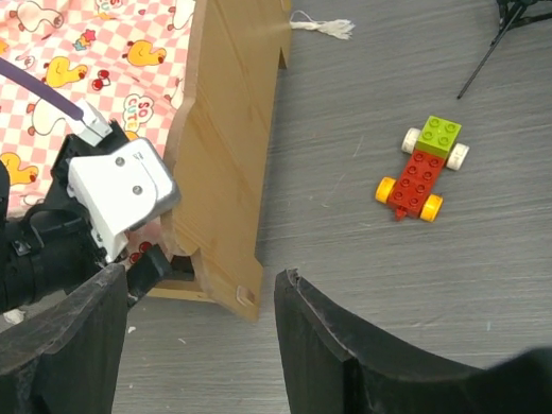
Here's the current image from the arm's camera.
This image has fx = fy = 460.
### what is distance of the spot at <98, 252> to the camera
I need it in inches. No need to be exact. Digits only.
11

### How far away from the viewer does the spot at <502, 5> sit in inches? No need to be exact. Digits only.
22

### Need depth of the spot at <244, 321> from the camera. I need it in inches. No need to be exact. Digits only.
20

